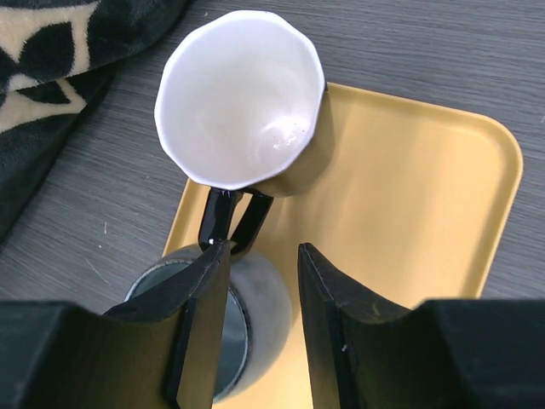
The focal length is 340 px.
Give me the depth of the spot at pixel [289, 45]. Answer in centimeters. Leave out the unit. 14.9
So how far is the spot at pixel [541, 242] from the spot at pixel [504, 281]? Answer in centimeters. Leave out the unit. 3.3
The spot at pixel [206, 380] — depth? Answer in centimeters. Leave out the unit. 9.3
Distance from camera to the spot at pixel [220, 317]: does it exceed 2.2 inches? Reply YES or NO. YES
